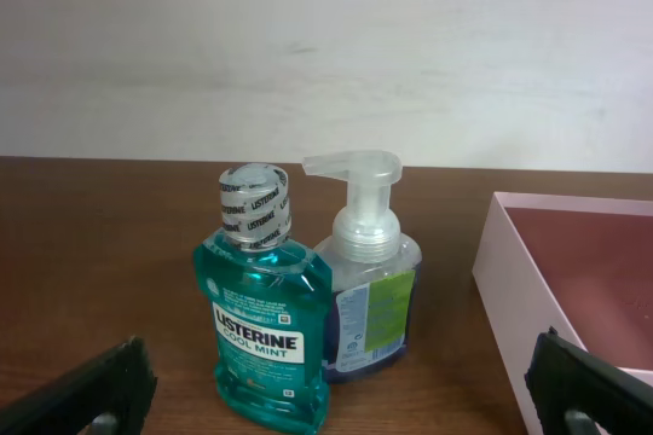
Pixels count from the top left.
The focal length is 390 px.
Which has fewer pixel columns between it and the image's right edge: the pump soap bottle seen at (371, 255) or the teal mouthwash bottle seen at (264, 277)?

the pump soap bottle

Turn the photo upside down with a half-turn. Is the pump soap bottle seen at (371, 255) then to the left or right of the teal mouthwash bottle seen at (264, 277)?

left

